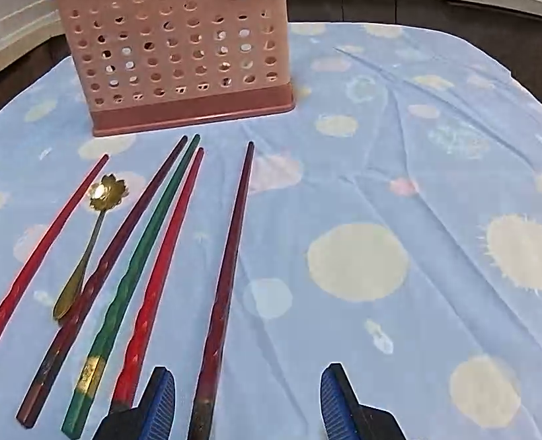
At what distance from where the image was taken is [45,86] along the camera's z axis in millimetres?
517

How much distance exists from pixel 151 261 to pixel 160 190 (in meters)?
0.07

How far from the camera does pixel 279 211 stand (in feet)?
0.79

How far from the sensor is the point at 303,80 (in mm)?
400

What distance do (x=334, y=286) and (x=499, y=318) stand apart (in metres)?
0.08

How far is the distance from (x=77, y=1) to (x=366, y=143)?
254 mm

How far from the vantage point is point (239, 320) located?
0.598ft

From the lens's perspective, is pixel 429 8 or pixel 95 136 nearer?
pixel 95 136

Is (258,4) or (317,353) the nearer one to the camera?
(317,353)

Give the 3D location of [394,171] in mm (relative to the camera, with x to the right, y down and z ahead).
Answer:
(82, -34, 266)

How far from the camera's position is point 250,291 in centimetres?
19.5

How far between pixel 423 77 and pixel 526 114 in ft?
0.39

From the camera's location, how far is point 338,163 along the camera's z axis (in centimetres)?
27.6

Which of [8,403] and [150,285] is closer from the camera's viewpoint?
[8,403]

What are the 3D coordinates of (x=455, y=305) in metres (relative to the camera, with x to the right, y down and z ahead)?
(0.090, 0.039, 0.181)

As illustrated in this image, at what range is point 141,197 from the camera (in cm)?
25.9

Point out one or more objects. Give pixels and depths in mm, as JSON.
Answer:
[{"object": "holder", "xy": [180, 45], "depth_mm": 301}]

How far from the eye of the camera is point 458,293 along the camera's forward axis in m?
0.19
